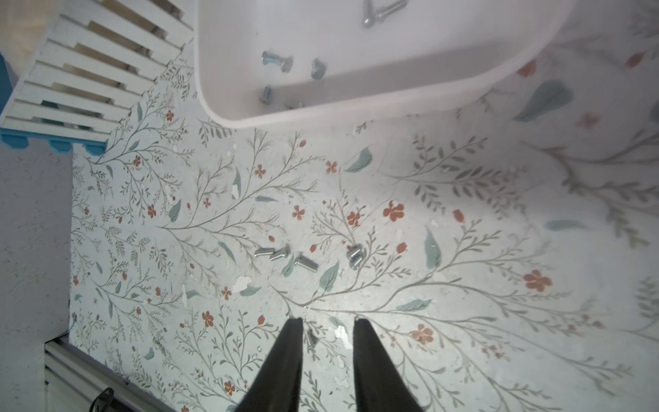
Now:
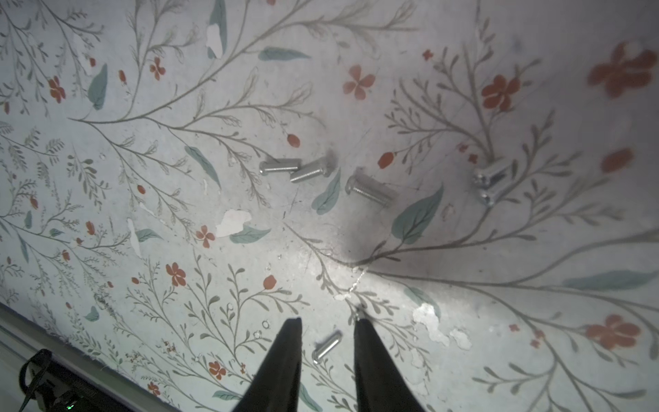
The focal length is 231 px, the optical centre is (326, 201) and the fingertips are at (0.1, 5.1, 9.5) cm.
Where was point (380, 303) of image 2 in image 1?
[318, 327]
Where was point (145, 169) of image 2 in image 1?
[195, 254]
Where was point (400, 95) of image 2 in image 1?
[316, 218]
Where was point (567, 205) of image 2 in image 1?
[388, 268]
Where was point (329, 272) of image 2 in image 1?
[292, 310]
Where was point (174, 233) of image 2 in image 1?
[208, 292]
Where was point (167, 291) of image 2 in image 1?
[201, 331]
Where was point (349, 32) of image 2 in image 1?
[293, 191]
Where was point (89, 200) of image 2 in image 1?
[160, 273]
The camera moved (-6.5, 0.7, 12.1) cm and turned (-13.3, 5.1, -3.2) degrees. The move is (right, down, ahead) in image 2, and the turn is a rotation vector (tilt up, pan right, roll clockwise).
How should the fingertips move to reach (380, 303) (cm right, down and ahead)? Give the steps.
In image 1: (318, 327)
Lens distortion: small
Without the rotation = (318, 327) rotated by (13.3, -5.1, 3.2) degrees = (294, 264)
Shift in x = 294 - 380 = -86 px
Pixels from centre = 294 - 326 = -32 px
Depth = (focal length × move right - pixels from centre × move ahead) / shift = (231 × (-6.5) - (-32) × 12.1) / (-86) = (-1501.5 - (-387.2)) / (-86) = -1114.3 / (-86) = 13.0 cm
Right of the camera ≈ 3.0 cm
Down from the camera ≈ 5.3 cm
Offset = (right, down, depth) - fingertips = (3.0, 5.3, 13.0) - (0.1, 5.1, 9.5) = (2.9, 0.2, 3.5) cm
If I closed now, would that point be between the fingertips? no
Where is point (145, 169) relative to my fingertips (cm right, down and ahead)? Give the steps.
In image 1: (195, 254)
Lens distortion: small, but non-square pixels can throw off triangulation
Depth by eye ≈ 17.1 cm
Right of the camera ≈ -13.4 cm
Down from the camera ≈ -2.2 cm
Offset = (right, down, depth) - fingertips = (-13.4, -2.2, 17.1) - (0.1, 5.1, 9.5) = (-13.5, -7.3, 7.6) cm
If I closed now, would that point be between the fingertips? no
